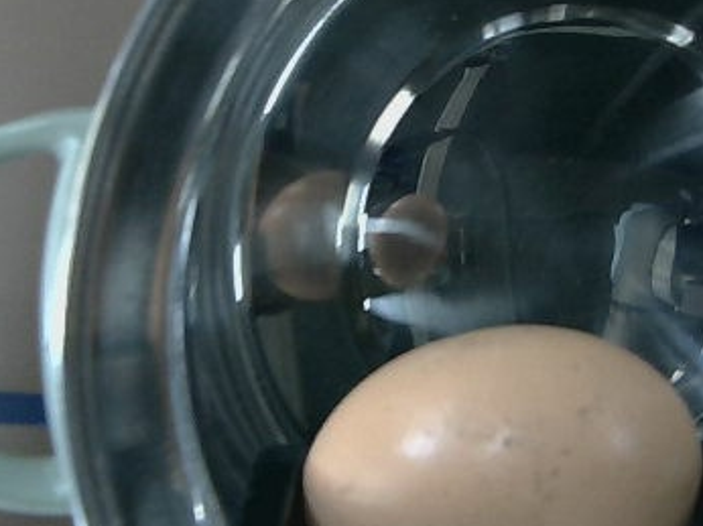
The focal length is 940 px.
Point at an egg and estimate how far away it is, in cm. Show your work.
Pixel: (502, 480)
Edges: (308, 508), (700, 452)
Size in pixels = √((700 − 308)² + (508 − 452)²) = 396 px
Actual size ≈ 6.1 cm
Distance from the camera = focal length × actual size / size in pixels = 940 × 6.1 / 396 = 14.5 cm
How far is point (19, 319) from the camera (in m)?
0.283
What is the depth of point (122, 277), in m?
0.164
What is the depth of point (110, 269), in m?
0.162
